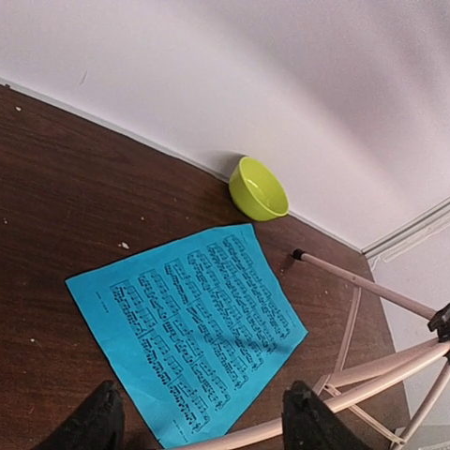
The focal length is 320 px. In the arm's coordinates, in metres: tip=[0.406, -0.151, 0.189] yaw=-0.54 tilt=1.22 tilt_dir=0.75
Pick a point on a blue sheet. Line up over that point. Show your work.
Blue sheet: pixel (195, 325)
Where the gripper would land: (63, 418)
Gap right in the image ≈ 0.125 m
Gap up in the image ≈ 0.120 m
Image right, in the arm's axes = (cos(yaw), sin(yaw)) = (cos(-0.54), sin(-0.54)) = (0.858, -0.514)
Image up, in the arm's axes = (-sin(yaw), cos(yaw)) = (0.514, 0.858)
Move = gap right · image right + gap up · image up = 0.125 · (0.858, -0.514) + 0.120 · (0.514, 0.858) = (0.169, 0.039) m
Target = tip + move = (0.406, -0.151) + (0.169, 0.039) = (0.575, -0.112) m
Distance to move = √(0.169² + 0.039²) = 0.173 m
Already lined up (within 0.02 m)? 0.173 ≥ 0.02, so no
